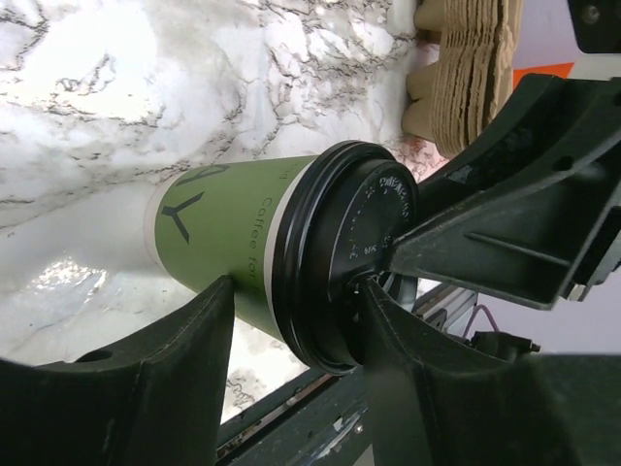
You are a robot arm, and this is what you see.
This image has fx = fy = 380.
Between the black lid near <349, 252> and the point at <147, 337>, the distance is 0.070 m.
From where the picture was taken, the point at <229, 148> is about 0.227 m away.
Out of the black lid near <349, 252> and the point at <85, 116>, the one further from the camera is the point at <85, 116>.
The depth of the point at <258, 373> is 0.280 m.
